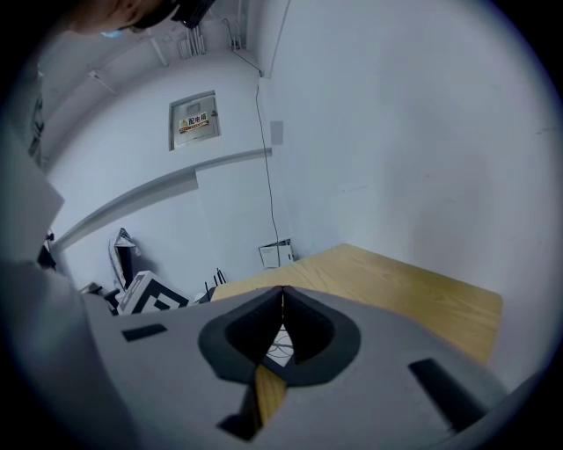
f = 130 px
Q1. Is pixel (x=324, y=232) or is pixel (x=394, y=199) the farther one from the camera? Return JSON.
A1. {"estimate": "pixel (x=324, y=232)"}

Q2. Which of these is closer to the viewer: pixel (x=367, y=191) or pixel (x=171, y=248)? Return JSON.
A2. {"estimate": "pixel (x=367, y=191)"}

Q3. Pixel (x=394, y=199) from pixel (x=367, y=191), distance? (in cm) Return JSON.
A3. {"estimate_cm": 10.6}

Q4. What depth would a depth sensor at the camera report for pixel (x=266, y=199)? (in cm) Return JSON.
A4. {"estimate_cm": 108.9}

